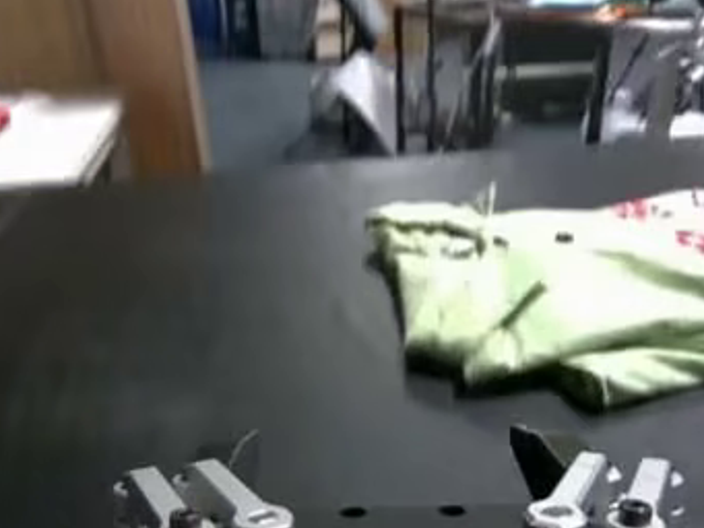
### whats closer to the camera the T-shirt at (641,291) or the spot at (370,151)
The T-shirt at (641,291)

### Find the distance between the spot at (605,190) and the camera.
65.0 centimetres

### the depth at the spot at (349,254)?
54.3 centimetres

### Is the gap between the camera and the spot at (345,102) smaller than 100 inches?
No

